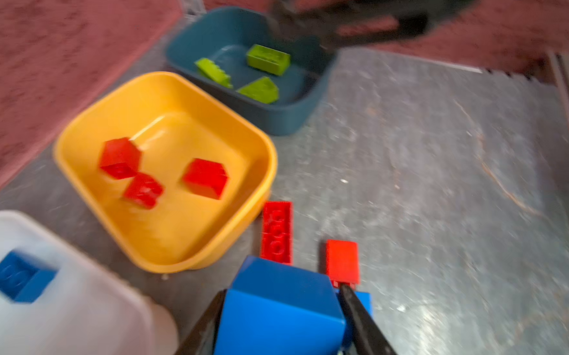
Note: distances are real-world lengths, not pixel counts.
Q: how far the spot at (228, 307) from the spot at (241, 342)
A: 0.4 in
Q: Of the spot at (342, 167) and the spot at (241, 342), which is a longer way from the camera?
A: The spot at (342, 167)
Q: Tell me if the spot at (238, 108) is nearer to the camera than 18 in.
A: Yes
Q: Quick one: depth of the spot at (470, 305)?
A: 8.5 in
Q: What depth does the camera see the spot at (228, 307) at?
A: 2.7 in
